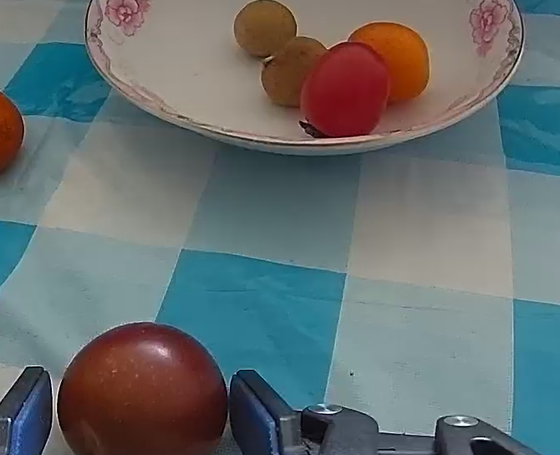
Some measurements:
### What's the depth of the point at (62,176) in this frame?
22.5 centimeters

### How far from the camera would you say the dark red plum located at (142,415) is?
11.7 centimeters

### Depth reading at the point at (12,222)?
21.1 centimeters

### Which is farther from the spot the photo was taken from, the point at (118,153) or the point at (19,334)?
the point at (118,153)

